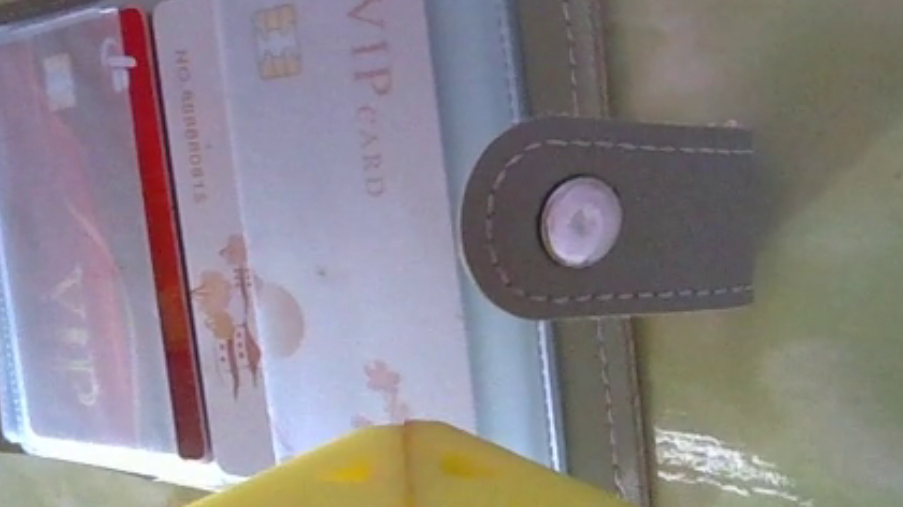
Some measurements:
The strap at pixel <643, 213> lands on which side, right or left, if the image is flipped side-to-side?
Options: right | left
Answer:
left
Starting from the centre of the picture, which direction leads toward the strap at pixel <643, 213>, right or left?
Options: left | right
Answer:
right
